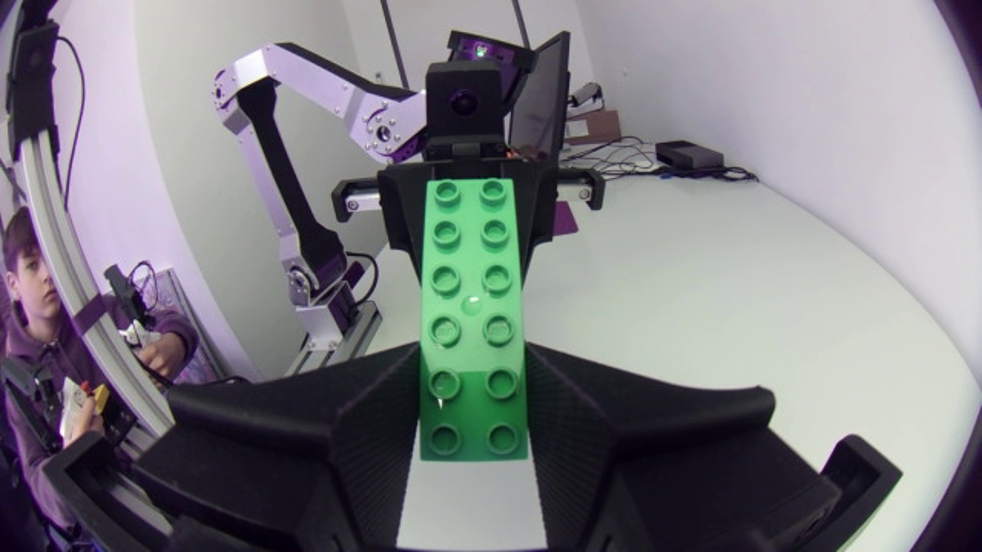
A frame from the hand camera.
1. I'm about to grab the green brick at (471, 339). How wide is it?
~1.2 inches
